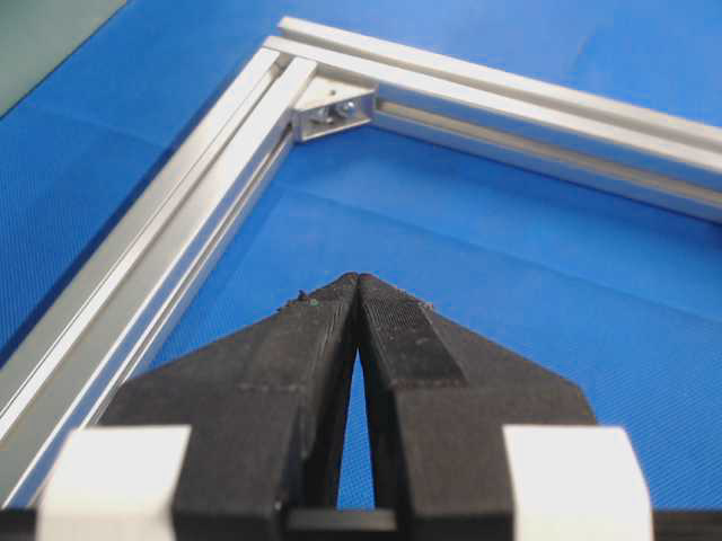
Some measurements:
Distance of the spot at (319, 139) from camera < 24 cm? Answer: Nope.
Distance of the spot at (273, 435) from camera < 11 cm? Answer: Yep.
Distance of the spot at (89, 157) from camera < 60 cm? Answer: Yep.
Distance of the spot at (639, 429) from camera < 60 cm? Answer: Yep.
